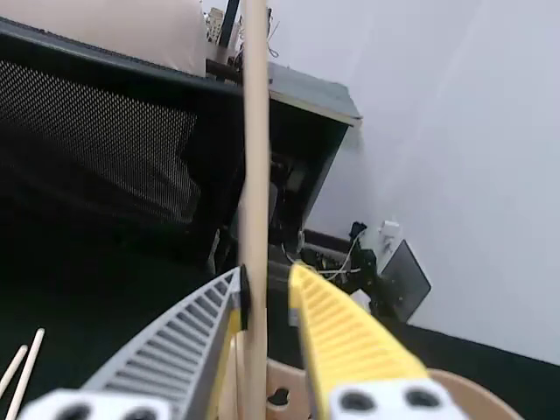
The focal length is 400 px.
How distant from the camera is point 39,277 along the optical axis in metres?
0.391

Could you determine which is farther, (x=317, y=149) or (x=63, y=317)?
(x=317, y=149)

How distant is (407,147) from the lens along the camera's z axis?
5.725 ft

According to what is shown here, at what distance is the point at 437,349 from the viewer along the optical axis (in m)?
0.501

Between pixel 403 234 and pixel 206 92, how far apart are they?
1417 mm

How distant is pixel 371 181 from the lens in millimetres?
1887

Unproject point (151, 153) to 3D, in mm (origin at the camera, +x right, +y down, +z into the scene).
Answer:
(-133, -57, 446)

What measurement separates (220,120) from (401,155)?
1.522 meters

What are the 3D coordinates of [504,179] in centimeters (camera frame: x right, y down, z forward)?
(65.1, -6.9, 111.3)

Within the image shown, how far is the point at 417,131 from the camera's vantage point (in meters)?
1.682

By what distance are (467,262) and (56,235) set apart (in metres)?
1.127

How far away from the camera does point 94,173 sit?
46.7cm

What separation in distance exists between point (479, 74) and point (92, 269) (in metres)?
1.345

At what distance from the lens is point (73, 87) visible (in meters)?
0.377

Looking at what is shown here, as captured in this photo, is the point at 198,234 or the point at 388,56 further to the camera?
the point at 388,56

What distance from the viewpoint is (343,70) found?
1802mm

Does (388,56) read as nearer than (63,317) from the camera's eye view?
No
